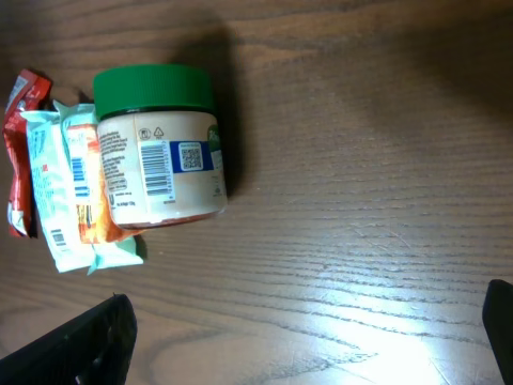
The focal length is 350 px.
Input: In standard pixel coordinates, does the jar have a larger x-coordinate than the red snack packet at column 31, row 86?
Output: yes
Input: If a cloth were dragged sideways across the view toward the left, which would be the final one it met, the red snack packet at column 31, row 86 or the jar?
Output: the red snack packet
Input: If a second camera were placed far out along the first camera's view direction, facing back at it, which object would it see as more distant, the jar or the red snack packet at column 31, row 86?
Output: the jar
